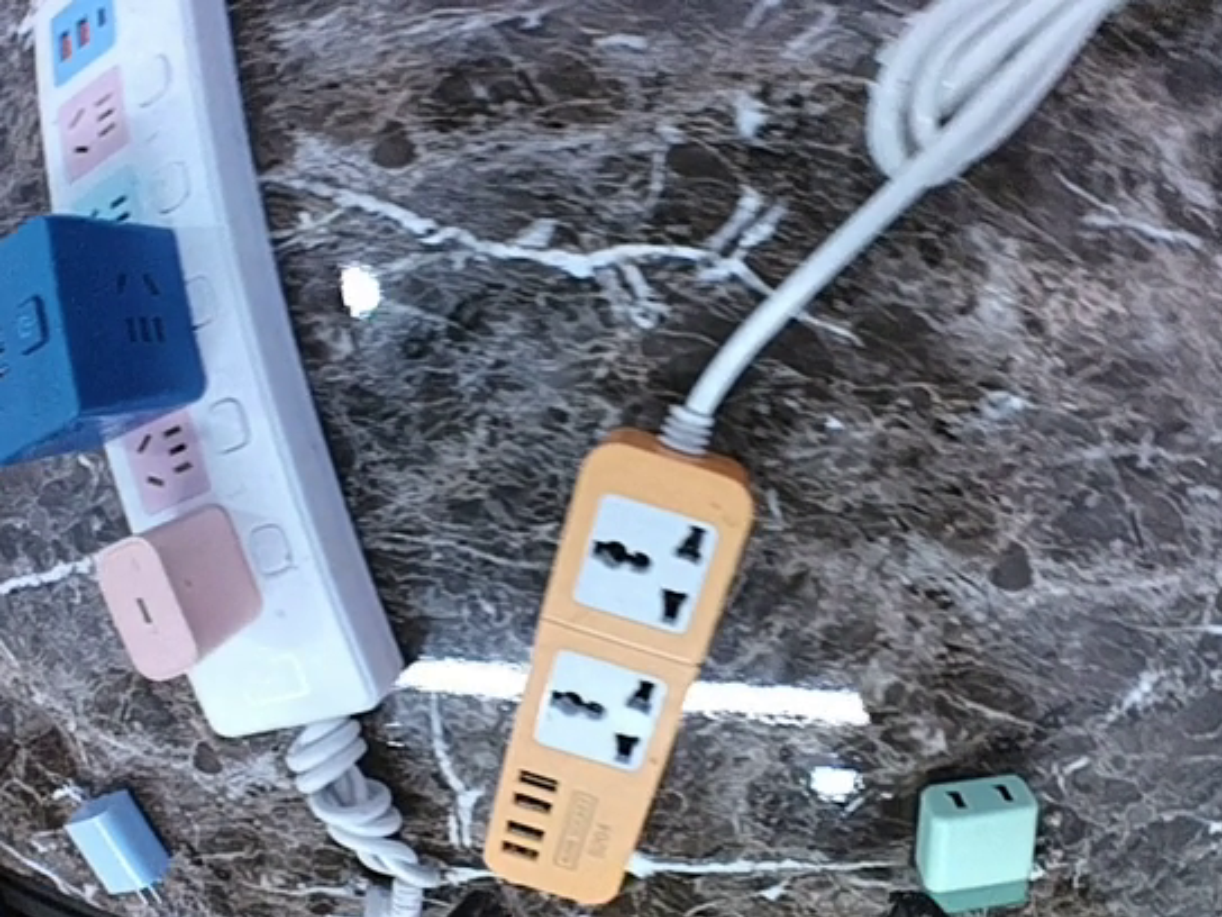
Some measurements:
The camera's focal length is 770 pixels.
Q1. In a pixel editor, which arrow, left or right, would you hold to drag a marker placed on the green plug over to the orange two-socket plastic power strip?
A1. left

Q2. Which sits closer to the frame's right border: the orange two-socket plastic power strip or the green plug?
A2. the green plug

